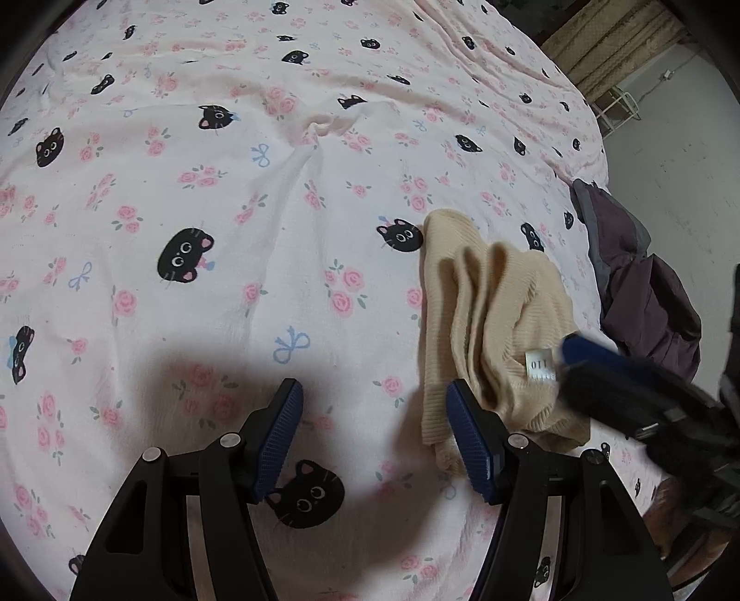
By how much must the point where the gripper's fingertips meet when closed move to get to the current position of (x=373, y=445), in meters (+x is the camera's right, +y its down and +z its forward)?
(0.002, 0.025, -0.013)

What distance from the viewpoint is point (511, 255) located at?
5.68 inches

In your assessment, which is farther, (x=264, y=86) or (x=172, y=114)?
(x=264, y=86)

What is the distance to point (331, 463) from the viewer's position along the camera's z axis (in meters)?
0.11

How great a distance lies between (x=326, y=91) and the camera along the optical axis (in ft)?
0.63

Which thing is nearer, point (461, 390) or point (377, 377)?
point (461, 390)

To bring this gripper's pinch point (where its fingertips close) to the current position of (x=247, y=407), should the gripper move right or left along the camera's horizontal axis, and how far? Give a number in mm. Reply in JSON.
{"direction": "left", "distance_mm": 51}

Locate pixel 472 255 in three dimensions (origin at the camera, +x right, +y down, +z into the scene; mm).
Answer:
(57, -32, 148)

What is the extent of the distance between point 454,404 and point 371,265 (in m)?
0.09

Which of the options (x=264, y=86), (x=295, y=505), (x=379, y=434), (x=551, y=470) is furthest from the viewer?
(x=264, y=86)

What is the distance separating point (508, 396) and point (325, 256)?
0.12 m

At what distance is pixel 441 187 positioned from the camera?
0.20 meters

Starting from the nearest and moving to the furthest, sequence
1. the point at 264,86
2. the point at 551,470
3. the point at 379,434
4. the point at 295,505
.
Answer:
the point at 551,470
the point at 295,505
the point at 379,434
the point at 264,86

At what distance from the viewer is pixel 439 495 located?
118 millimetres

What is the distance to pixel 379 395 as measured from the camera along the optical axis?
12.8 centimetres

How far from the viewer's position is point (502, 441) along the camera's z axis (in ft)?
0.24

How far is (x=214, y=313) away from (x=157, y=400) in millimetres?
46

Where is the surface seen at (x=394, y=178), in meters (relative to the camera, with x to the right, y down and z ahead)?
(0.017, -0.097, 0.188)

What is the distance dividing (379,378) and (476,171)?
21.6cm

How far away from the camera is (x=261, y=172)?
0.476ft

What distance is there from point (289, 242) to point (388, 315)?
0.06m

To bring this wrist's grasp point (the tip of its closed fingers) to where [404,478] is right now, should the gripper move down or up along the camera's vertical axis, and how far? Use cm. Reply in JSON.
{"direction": "down", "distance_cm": 4.2}

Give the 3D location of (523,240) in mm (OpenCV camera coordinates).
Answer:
(134, -64, 219)

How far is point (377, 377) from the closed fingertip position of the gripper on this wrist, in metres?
0.006

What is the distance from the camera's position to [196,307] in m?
0.11

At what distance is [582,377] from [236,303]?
14.4 centimetres

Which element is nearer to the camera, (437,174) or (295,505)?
(295,505)
